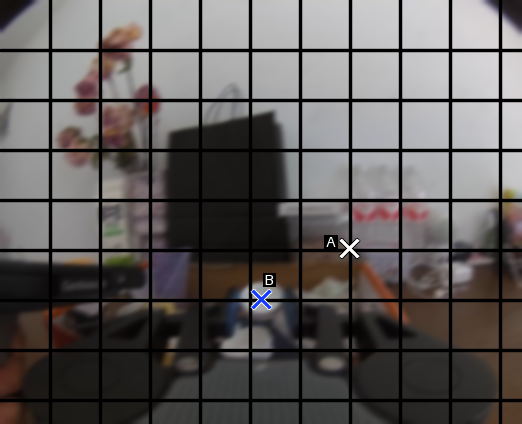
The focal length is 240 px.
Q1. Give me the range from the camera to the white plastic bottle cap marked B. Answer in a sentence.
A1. The z-distance from the camera to the white plastic bottle cap marked B is 12.7 cm.

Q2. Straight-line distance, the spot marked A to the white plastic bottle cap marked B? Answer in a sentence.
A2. The straight-line distance between the spot marked A and the white plastic bottle cap marked B is 38.1 cm.

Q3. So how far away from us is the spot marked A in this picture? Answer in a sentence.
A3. Measured from the camera, the spot marked A is 46.6 cm away.

